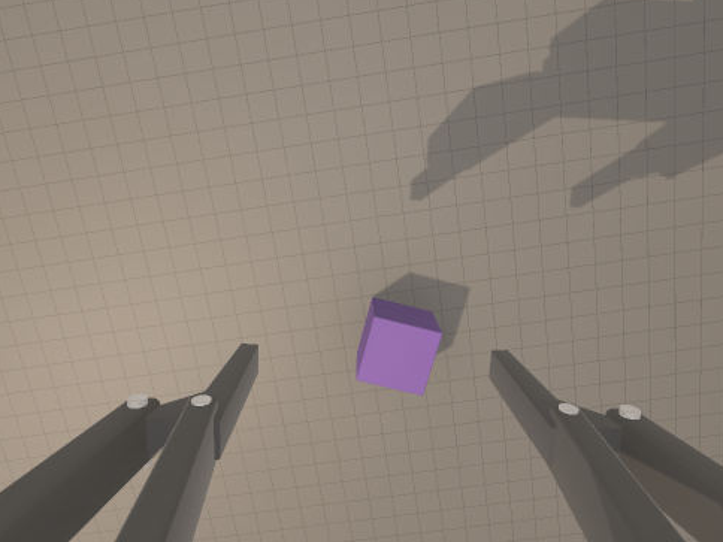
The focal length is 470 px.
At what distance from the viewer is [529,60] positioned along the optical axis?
242mm

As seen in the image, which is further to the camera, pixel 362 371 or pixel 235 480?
pixel 235 480

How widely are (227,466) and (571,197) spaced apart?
0.856 ft

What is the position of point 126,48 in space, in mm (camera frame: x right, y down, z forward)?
(-122, -116, 240)

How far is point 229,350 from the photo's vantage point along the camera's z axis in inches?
10.91

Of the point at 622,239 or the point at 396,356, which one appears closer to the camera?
the point at 396,356

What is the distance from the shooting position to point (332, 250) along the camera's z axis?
0.866 ft

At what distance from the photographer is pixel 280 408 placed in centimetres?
28.6

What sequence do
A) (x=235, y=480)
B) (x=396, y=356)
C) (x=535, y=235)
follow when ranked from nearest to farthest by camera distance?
(x=396, y=356) → (x=535, y=235) → (x=235, y=480)

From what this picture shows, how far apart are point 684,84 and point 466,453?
24.0cm

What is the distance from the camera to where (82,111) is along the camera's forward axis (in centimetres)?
24.7

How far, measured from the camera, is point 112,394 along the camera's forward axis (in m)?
0.28

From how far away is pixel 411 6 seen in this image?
23.6 cm

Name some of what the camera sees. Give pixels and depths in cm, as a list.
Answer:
- block [398, 347]: 23.9 cm

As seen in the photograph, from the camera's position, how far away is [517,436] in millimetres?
291

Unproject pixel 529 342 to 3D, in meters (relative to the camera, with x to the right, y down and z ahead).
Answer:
(0.099, 0.042, 0.277)

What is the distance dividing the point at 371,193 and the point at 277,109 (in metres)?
0.07

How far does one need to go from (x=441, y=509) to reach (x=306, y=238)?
0.639ft
